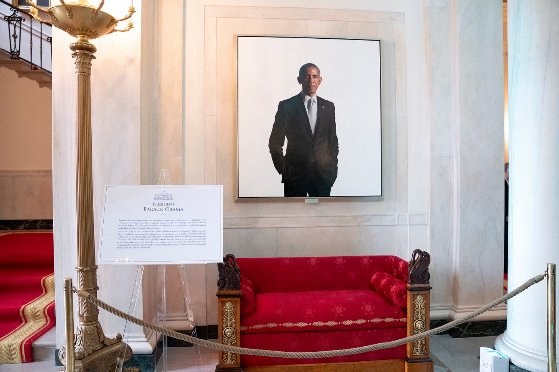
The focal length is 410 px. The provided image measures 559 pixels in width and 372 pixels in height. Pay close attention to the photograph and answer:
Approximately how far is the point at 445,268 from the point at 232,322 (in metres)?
2.45

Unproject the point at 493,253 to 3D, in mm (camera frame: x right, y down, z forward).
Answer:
(2264, 714, 4312)

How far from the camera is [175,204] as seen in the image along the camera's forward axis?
2861 mm

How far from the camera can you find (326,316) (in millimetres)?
3275

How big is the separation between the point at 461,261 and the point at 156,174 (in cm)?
325

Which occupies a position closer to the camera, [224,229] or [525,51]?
[525,51]

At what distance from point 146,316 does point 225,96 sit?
2.22 m

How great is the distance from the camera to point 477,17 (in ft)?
14.0

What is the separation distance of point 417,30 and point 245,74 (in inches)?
75.4

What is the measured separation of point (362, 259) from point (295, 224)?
0.75 m

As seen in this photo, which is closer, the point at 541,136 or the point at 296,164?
the point at 541,136

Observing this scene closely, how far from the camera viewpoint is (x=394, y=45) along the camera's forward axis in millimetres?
4344

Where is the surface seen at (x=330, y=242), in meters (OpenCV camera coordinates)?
(0.54, 0.59, 4.27)

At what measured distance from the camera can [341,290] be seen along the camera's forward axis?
154 inches

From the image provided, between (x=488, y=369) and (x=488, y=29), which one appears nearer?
(x=488, y=369)

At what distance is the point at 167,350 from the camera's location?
3898 millimetres

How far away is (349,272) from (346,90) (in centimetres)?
185

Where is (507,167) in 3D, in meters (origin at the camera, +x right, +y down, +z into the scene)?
(4.01, -0.33, 7.19)

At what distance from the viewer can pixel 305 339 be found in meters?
3.26

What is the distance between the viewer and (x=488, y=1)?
14.1 feet

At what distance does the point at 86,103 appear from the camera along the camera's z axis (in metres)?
2.93
